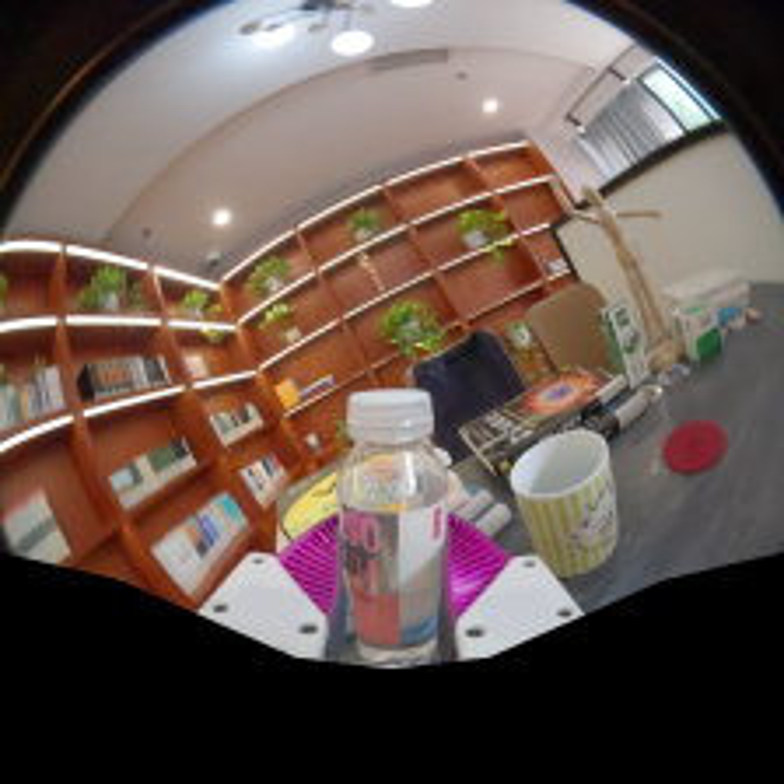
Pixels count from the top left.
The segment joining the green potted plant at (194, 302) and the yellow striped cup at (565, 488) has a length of 2.35m.
